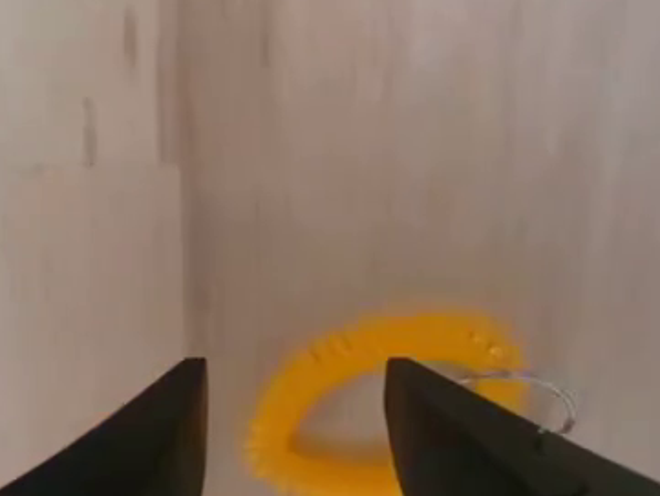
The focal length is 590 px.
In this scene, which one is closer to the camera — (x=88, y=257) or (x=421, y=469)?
(x=421, y=469)

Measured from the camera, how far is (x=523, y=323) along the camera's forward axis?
139 mm

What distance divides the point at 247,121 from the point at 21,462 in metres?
0.111

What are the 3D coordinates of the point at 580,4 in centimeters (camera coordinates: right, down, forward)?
(4.9, -4.8, 12.8)

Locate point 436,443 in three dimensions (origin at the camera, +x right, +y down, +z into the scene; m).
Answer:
(0.015, 0.027, 0.084)

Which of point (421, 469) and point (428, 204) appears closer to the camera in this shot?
point (421, 469)

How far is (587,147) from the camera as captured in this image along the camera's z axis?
0.436ft

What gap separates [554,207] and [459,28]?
0.043 meters

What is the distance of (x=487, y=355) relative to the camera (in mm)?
139

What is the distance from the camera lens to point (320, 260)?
13.8 cm

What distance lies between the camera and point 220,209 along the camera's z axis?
133mm

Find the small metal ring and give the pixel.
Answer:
(531, 399)

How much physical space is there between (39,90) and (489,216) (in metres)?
0.105

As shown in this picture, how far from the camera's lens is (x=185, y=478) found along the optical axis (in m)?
0.080

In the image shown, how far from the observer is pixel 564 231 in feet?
0.446

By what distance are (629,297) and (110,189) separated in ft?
0.386

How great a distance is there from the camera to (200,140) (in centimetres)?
13.0

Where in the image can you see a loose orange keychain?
(340,484)
